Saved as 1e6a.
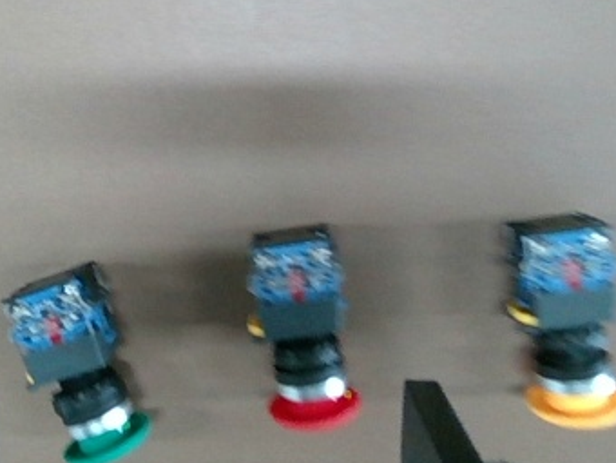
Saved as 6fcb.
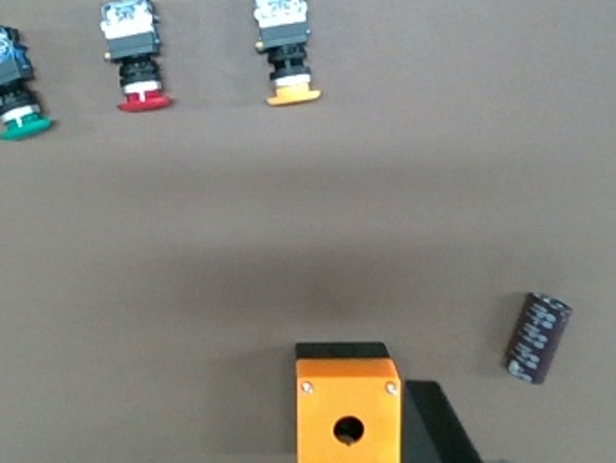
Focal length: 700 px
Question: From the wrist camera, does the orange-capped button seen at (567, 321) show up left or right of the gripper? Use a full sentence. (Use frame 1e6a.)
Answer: With the gripper as reference, the orange-capped button seen at (567, 321) sits to the right.

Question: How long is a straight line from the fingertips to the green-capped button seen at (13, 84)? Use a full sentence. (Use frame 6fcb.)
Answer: The Euclidean distance from the gripper fingertips to the green-capped button seen at (13, 84) is 39.4 centimetres.

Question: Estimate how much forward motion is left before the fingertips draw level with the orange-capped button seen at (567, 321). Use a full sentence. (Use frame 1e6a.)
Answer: Only counting the approach direction, the orange-capped button seen at (567, 321) is forward of the fingertip plane by 10.9 centimetres.

